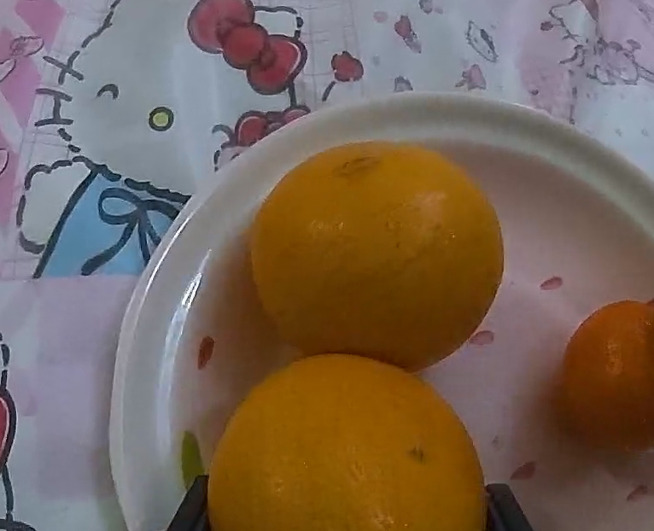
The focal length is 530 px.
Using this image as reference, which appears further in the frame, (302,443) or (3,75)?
(3,75)

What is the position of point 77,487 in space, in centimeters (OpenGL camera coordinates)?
(-6.4, -5.3, -11.3)

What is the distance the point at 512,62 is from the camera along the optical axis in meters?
0.196

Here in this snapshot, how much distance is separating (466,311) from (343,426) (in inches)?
1.66

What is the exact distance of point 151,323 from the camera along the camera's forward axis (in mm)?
125

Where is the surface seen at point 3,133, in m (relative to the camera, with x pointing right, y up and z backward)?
(-0.106, 0.048, -0.147)

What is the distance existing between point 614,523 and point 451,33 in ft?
0.617

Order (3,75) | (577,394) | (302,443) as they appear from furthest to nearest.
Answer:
(3,75)
(577,394)
(302,443)

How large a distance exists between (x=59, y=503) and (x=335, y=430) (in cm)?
7.8

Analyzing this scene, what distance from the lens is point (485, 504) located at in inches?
3.68

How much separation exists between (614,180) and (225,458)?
0.498 ft

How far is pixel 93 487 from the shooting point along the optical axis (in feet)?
0.376

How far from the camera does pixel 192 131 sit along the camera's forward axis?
16.5 cm

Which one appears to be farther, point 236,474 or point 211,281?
point 211,281

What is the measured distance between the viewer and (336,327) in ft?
0.368

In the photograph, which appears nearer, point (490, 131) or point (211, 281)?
point (211, 281)

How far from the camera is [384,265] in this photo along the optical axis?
0.358ft

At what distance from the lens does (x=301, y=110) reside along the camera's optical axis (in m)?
0.174

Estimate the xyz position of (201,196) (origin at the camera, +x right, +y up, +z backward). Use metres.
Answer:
(-0.034, 0.019, -0.139)

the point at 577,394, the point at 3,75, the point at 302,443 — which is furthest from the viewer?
the point at 3,75

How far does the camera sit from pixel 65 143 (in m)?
0.153

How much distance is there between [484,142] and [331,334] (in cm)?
9.1

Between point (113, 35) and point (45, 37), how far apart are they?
28 millimetres
